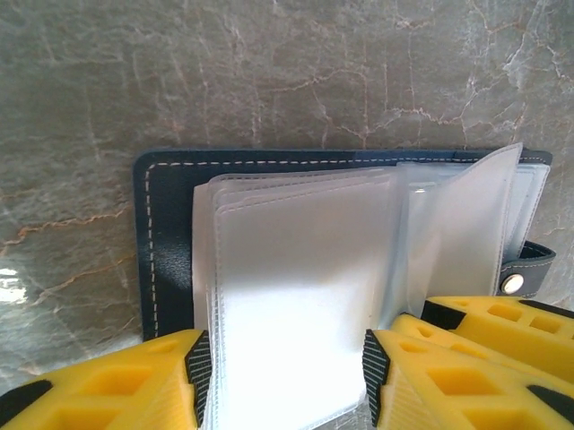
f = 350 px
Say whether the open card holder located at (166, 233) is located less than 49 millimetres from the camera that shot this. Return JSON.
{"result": false}
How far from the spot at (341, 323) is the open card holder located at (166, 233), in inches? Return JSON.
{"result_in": 2.6}
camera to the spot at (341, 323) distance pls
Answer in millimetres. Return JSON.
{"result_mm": 120}
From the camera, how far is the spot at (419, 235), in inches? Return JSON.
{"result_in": 4.8}
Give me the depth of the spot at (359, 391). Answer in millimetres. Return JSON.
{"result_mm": 140}
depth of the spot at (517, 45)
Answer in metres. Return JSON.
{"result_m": 0.119}
